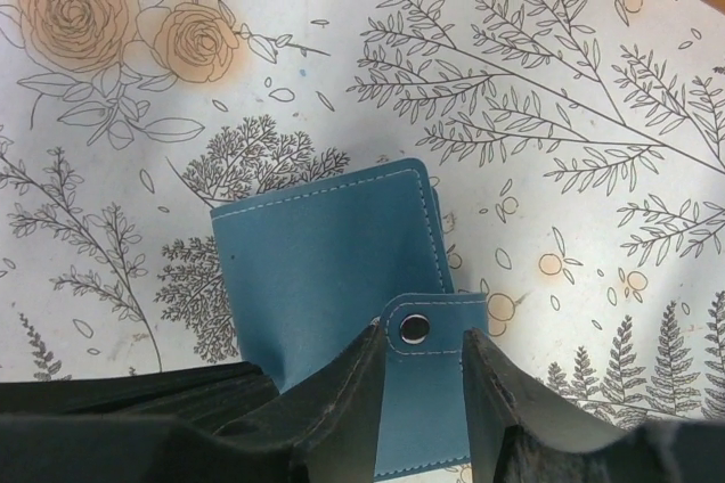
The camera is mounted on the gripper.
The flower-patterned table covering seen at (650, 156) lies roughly 108 mm from the fingertips.
